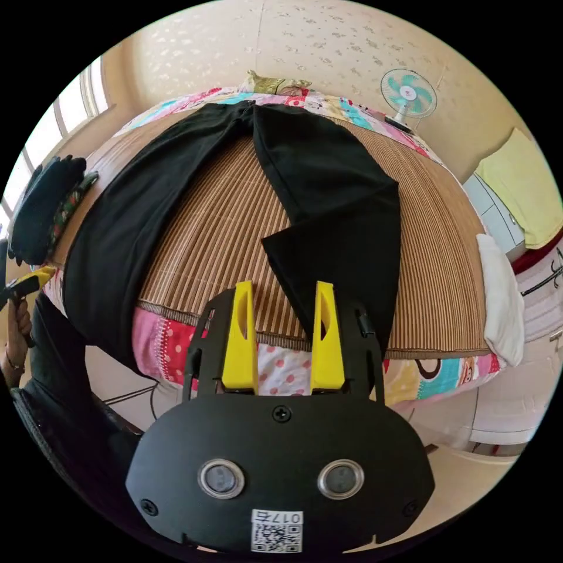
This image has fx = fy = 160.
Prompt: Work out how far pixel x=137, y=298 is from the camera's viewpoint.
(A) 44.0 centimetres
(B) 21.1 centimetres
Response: B

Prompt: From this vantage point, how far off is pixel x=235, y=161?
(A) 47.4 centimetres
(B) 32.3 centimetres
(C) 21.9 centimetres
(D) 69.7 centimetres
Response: B

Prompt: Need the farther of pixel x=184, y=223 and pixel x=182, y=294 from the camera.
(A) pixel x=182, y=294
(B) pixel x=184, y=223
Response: B

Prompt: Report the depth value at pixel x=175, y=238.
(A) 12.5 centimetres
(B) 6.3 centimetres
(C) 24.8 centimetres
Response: C

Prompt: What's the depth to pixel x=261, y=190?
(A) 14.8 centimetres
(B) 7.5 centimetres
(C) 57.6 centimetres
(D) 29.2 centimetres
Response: D

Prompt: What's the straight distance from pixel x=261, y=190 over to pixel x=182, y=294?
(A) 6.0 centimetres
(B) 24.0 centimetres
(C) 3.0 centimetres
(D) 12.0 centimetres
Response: B

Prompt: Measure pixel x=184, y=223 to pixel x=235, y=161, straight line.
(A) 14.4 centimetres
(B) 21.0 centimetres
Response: B

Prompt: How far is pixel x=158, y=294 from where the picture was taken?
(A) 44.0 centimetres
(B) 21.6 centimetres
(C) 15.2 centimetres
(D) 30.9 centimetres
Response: B

